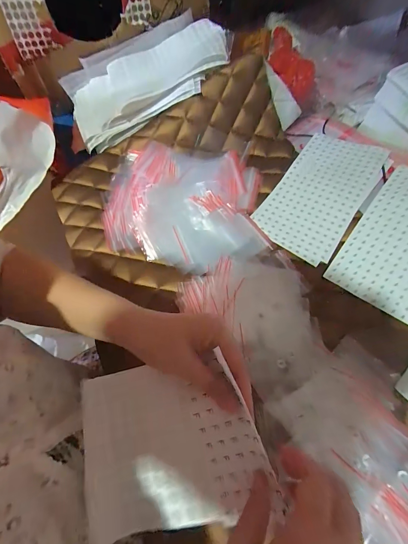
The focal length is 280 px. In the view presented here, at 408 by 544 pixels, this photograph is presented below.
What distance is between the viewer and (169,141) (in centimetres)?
49.9

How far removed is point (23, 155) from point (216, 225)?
32.7cm

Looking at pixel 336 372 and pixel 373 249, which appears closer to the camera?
pixel 336 372

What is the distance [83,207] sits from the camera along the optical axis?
0.459 metres

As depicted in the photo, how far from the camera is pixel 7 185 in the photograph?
428 mm

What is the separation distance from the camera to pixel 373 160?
45.3 centimetres

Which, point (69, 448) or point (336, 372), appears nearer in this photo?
point (69, 448)

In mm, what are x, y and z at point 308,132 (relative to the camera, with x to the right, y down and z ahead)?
(196, -260, 516)

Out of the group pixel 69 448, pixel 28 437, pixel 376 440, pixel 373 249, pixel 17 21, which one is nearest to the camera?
pixel 28 437

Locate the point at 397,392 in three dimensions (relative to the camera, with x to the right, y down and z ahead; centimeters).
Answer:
(21.3, 13.3, 30.4)

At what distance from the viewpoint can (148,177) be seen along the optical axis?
45.0 centimetres

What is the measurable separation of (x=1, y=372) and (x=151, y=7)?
647 mm

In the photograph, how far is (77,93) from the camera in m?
0.572

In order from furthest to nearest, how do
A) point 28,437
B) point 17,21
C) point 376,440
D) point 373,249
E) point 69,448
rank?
1. point 17,21
2. point 373,249
3. point 376,440
4. point 69,448
5. point 28,437

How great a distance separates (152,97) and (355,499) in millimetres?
617

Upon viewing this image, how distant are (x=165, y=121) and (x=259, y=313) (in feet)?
1.233

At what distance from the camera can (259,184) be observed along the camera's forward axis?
0.466m

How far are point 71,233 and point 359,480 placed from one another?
47.4 cm

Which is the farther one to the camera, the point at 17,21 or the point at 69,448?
the point at 17,21

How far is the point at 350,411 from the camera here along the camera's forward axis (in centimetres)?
29.4

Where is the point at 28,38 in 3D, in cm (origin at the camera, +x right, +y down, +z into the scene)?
(-30.3, -40.3, 47.7)

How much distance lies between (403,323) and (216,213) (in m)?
0.291

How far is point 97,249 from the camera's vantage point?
0.416 metres
